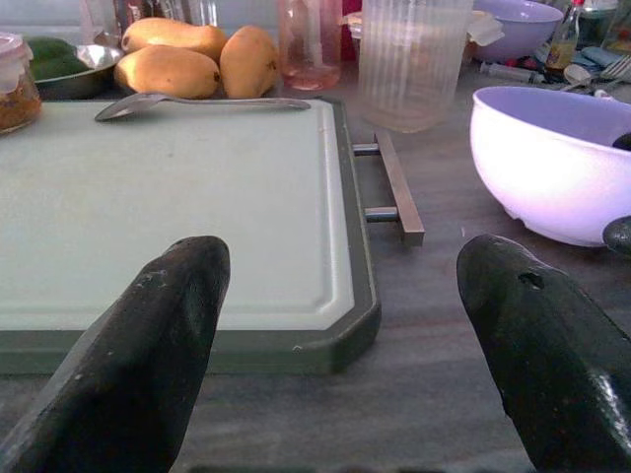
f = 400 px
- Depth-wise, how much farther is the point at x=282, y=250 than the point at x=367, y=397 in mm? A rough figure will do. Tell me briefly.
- It's 43 mm farther away.
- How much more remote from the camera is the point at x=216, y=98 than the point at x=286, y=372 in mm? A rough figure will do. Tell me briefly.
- 226 mm behind.
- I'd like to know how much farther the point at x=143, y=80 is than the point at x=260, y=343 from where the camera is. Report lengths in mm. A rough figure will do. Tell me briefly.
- It's 232 mm farther away.
